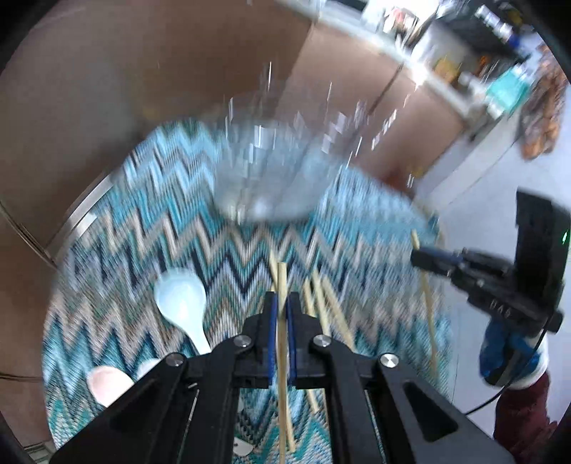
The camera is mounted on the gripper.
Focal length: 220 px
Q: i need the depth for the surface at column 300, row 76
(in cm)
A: About 85.9 centimeters
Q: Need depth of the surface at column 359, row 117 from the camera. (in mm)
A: About 933 millimeters
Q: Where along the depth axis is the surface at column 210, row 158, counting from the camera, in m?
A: About 0.309 meters
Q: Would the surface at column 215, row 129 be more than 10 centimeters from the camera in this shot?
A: Yes
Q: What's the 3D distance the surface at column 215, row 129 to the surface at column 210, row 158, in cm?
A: About 7.9 centimeters
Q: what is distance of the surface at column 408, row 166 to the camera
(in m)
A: About 0.958 meters
